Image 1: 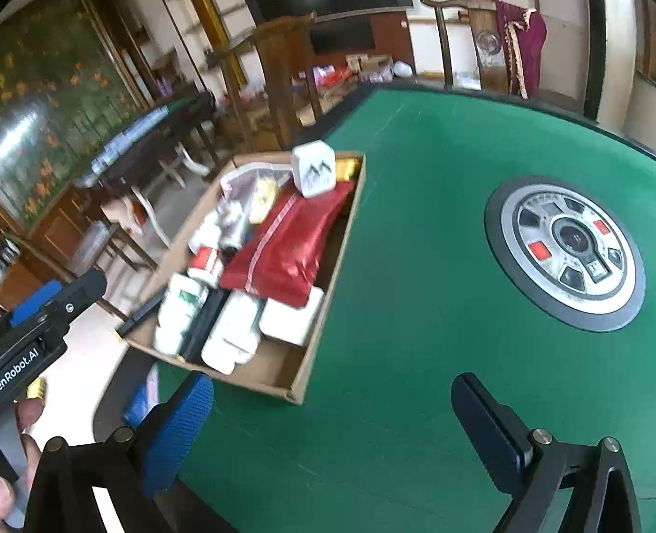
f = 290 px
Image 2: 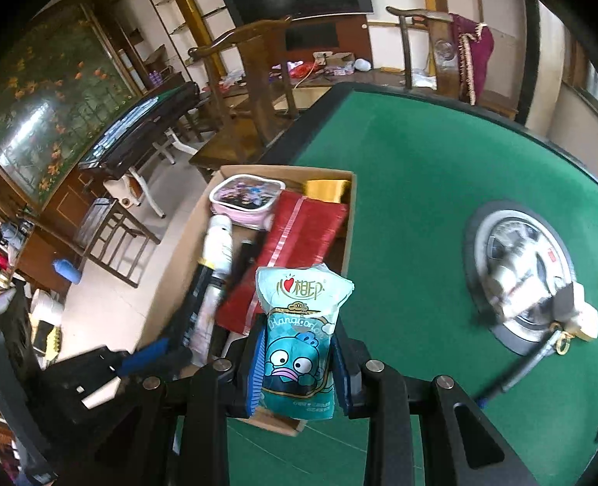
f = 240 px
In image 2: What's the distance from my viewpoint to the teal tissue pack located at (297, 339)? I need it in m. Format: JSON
{"estimate_m": 0.09}
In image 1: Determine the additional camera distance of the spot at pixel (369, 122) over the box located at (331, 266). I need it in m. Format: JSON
{"estimate_m": 0.23}
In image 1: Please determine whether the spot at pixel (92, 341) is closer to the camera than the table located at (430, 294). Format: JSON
{"estimate": false}
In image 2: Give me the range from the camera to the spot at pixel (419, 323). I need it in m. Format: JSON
{"estimate_m": 0.21}
